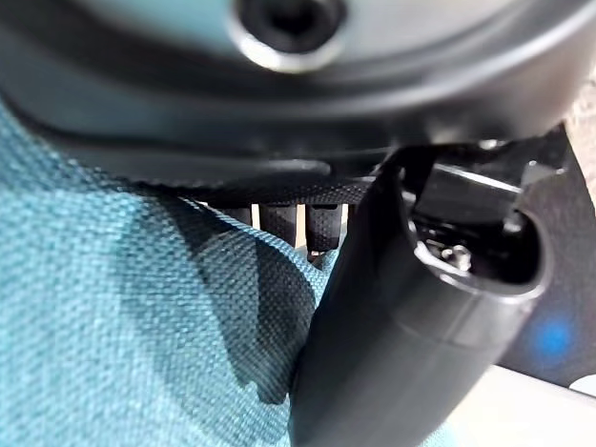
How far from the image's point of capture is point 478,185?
5.9cm

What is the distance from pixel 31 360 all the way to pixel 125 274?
22mm

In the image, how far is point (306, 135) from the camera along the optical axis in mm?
56

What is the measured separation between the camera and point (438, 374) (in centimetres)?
6.5

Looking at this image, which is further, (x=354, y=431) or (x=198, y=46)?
(x=354, y=431)

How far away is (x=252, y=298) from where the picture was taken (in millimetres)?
81

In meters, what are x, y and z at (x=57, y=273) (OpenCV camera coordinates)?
(-0.049, 0.010, 0.062)

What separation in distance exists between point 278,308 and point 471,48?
0.240 feet

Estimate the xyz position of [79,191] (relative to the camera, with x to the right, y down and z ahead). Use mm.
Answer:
(-48, -7, 67)

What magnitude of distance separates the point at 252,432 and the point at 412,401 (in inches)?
1.86

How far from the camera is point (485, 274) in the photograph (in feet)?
0.19

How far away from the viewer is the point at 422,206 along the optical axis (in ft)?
0.21

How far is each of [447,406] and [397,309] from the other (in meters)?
0.04

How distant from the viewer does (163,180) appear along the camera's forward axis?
0.07 m

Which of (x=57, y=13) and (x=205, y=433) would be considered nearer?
(x=57, y=13)

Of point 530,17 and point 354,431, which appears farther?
point 354,431

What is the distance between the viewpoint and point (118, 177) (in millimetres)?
72

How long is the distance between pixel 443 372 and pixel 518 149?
53 mm

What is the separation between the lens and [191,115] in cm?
5.4

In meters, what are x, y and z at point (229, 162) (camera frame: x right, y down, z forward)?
(-0.015, -0.014, 0.066)

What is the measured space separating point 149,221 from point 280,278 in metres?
0.04
